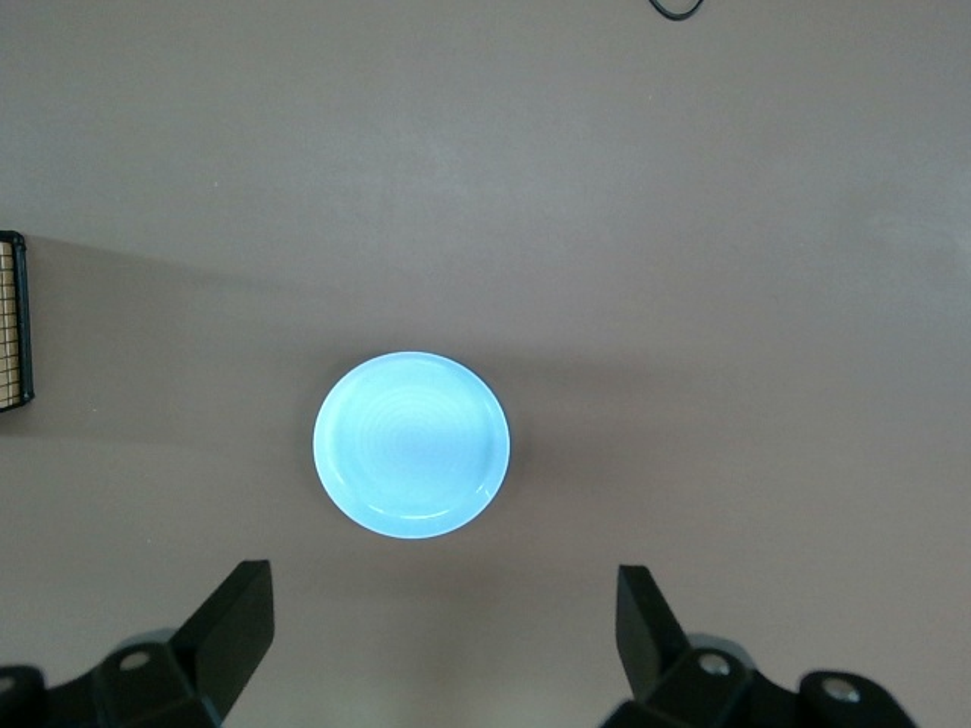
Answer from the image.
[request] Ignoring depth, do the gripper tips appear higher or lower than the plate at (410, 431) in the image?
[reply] In the image, the gripper tips appear lower than the plate at (410, 431).
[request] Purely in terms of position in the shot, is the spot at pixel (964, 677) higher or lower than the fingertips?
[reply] The spot at pixel (964, 677) is lower in the shot.
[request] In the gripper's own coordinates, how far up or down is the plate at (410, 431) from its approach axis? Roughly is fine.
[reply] Move 5 cm down.
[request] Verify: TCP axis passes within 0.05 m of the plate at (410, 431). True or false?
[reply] False.
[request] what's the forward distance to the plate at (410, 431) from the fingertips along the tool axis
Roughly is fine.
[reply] Looks like 40 cm.
